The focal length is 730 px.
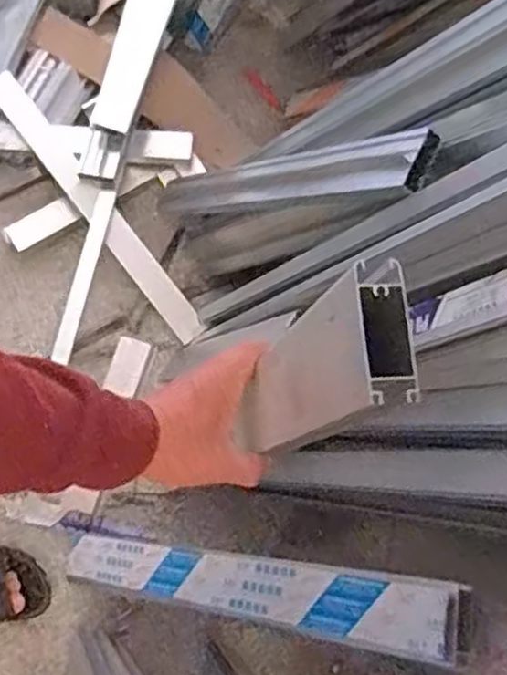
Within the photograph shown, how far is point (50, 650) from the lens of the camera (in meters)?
1.12

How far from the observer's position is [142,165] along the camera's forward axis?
4.149ft

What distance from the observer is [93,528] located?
1.15 metres

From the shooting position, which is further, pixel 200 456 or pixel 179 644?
pixel 179 644

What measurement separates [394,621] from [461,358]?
0.28 metres

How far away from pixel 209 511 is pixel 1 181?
0.68 metres

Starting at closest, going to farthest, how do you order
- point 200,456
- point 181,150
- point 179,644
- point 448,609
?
1. point 200,456
2. point 448,609
3. point 179,644
4. point 181,150

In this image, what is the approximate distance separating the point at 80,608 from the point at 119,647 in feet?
0.27

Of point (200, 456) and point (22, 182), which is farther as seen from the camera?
point (22, 182)

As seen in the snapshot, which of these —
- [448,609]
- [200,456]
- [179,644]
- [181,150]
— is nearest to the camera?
[200,456]

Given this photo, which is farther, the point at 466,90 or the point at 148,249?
the point at 148,249

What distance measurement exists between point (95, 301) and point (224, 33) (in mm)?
579

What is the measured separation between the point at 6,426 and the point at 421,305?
0.38m

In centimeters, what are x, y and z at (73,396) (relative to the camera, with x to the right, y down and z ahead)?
(-11.3, 3.7, 45.6)

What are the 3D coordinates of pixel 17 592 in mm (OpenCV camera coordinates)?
(-358, 387, 1109)

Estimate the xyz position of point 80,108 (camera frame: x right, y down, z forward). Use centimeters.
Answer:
(-31.0, -41.2, 128.4)

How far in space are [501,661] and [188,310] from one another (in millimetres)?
747

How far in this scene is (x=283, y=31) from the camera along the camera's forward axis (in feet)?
4.40

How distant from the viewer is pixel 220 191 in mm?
1031

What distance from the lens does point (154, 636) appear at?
1.13 metres

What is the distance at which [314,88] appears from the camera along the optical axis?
1328mm

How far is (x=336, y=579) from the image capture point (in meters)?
0.79

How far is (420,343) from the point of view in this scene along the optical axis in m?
0.64
